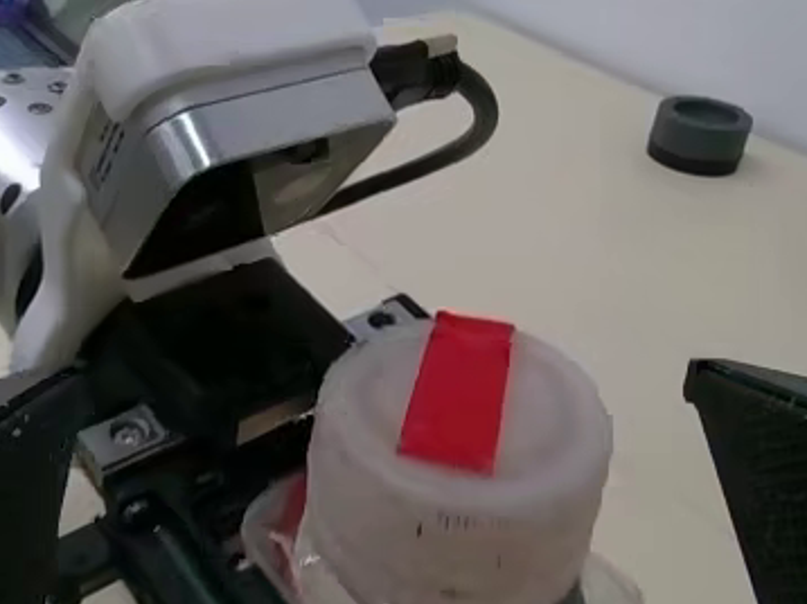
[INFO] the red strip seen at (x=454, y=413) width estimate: 1.2 centimetres.
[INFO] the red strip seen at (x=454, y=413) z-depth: 11.3 centimetres.
